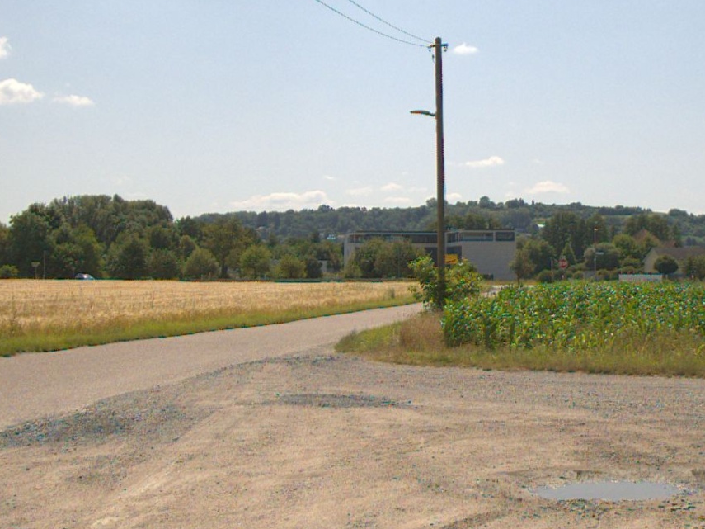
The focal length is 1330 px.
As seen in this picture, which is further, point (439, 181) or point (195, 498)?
point (439, 181)

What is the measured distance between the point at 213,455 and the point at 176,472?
95cm

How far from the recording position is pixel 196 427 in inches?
514

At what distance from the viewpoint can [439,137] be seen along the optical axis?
40.9m

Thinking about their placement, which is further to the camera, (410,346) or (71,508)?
(410,346)

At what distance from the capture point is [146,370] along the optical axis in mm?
20453

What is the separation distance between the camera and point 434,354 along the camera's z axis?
2221cm

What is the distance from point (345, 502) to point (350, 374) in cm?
1065

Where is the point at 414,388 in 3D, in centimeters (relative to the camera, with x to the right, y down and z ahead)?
(83, 157, 1774)

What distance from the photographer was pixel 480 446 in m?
12.0

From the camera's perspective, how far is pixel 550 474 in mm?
10605

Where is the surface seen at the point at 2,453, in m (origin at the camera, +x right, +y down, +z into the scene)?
(-2.88, 1.48, 11.16)

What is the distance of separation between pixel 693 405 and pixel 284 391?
205 inches

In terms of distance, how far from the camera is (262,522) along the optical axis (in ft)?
27.7

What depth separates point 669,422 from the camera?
44.6ft

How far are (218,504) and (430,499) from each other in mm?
1442

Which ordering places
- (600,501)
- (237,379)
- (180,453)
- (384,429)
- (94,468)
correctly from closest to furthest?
1. (600,501)
2. (94,468)
3. (180,453)
4. (384,429)
5. (237,379)

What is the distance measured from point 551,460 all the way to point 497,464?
501 mm

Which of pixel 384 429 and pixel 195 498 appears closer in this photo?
pixel 195 498

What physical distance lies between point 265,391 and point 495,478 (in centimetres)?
714

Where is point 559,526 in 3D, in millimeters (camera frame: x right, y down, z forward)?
(1292, 1556, 8269)

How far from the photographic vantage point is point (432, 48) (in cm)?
4127

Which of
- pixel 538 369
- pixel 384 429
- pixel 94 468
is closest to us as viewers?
pixel 94 468
